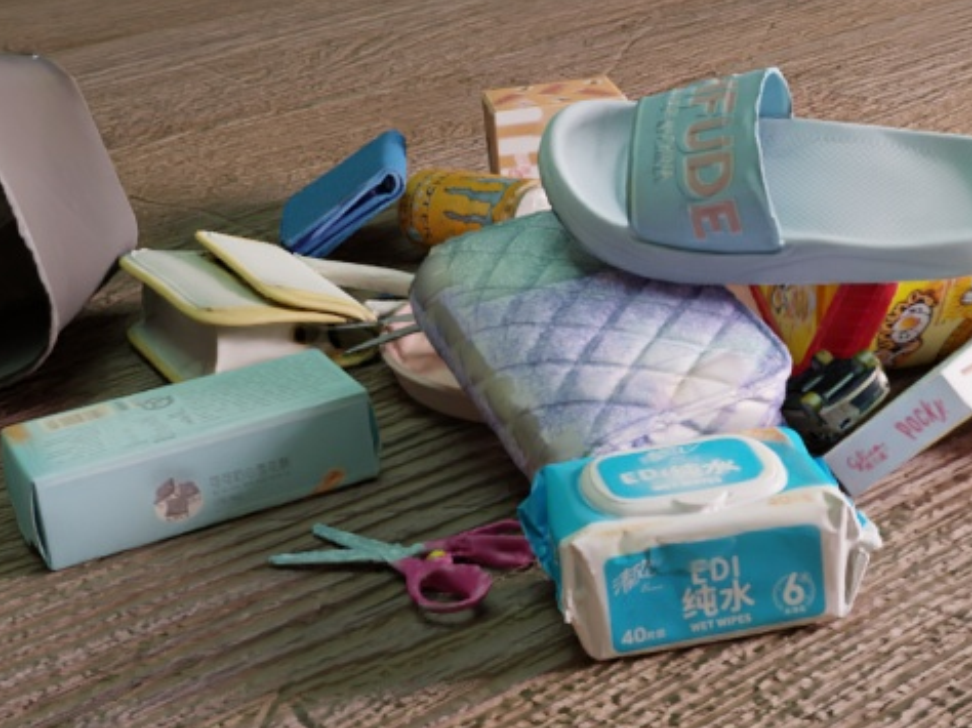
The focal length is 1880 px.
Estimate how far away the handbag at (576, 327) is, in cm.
92.7
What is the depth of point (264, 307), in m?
1.125
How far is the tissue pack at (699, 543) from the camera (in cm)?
79.6
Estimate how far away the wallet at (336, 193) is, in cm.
130.2
